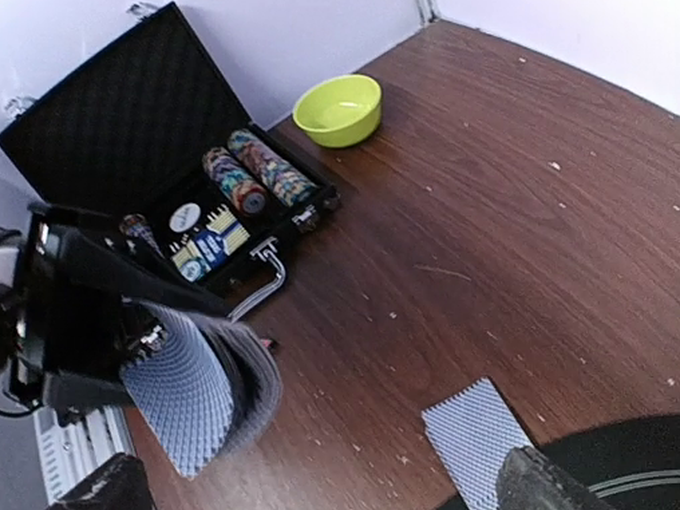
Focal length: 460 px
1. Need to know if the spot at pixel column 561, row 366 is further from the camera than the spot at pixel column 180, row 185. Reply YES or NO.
NO
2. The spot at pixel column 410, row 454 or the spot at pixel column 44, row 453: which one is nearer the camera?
The spot at pixel column 410, row 454
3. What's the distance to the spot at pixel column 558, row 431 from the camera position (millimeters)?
300 millimeters
